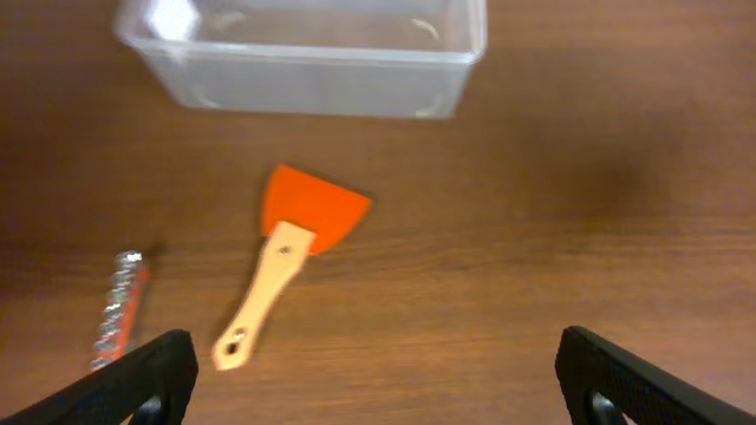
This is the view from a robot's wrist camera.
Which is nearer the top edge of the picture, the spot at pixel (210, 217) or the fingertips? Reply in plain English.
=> The spot at pixel (210, 217) is nearer the top of the picture than the fingertips.
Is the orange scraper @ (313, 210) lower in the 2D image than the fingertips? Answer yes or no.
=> No.
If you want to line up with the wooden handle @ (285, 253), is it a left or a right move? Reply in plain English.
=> To reach the wooden handle @ (285, 253), the hand has to go left.
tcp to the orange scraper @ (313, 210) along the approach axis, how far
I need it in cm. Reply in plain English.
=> Looking down the gripper's axis, the fingertips are behind the orange scraper @ (313, 210) by 24.6 cm.
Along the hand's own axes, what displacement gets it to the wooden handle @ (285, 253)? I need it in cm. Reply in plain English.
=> The hand-frame displacement from the fingertips to the wooden handle @ (285, 253) is 8.1 cm left, 10.5 cm down and 21.2 cm forward.
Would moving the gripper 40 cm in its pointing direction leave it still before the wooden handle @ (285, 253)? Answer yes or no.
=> No.
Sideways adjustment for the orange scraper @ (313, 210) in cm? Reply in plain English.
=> The left/right displacement of the orange scraper @ (313, 210) relative to the tool tip is 6.0 cm left.
